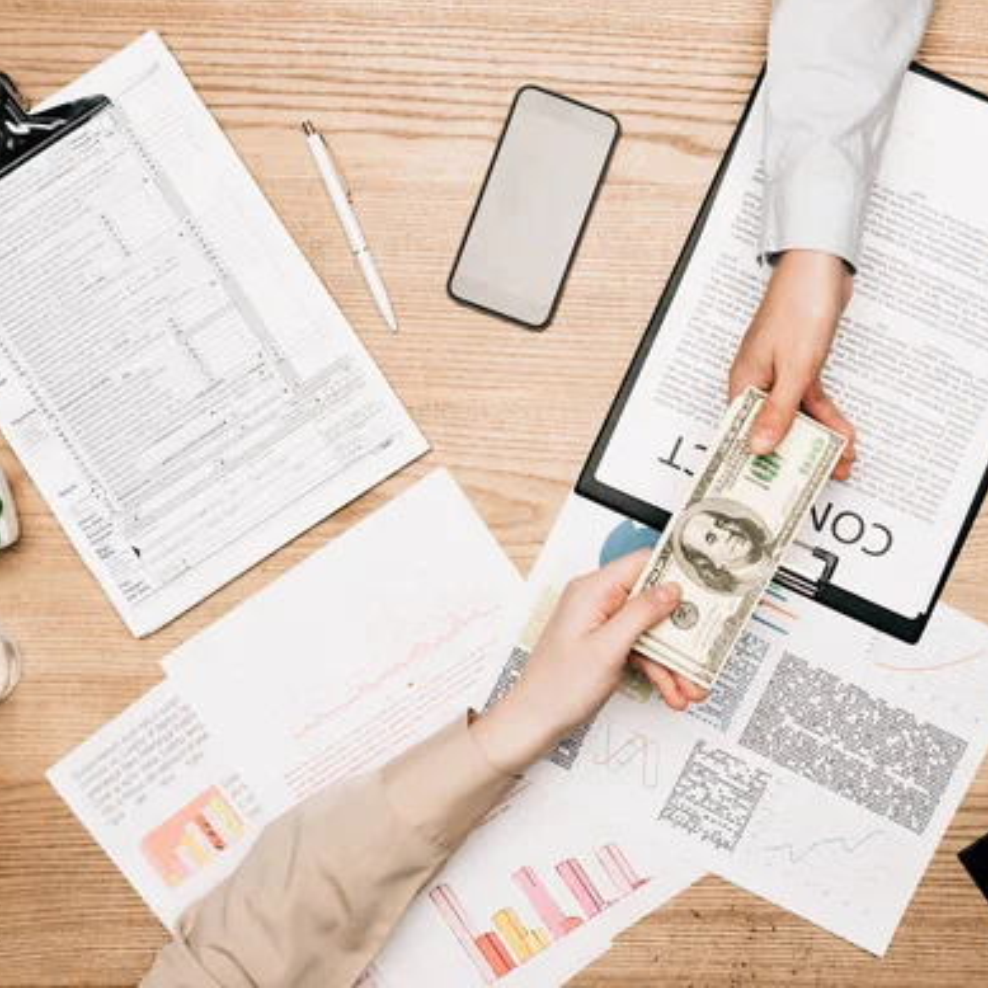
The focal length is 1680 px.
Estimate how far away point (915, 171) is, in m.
1.012
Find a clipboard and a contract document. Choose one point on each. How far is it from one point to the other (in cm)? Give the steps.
Clipboard: at (814, 552), depth ≈ 100.7 cm
Contract document: at (882, 354), depth ≈ 100.9 cm
Difference across the image ≈ 12.6 cm
Depth difference = 100.9 - 100.7 = 0.2 cm
Straight-line distance = √(difference across the image² + depth difference²) = √(12.6² + 0.2²) = 12.6 cm
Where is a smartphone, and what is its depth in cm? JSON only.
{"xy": [532, 206], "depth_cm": 100.8}
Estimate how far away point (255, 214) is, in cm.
100.9
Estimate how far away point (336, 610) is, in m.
1.012
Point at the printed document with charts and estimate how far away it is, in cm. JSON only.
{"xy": [786, 745], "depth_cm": 101.7}
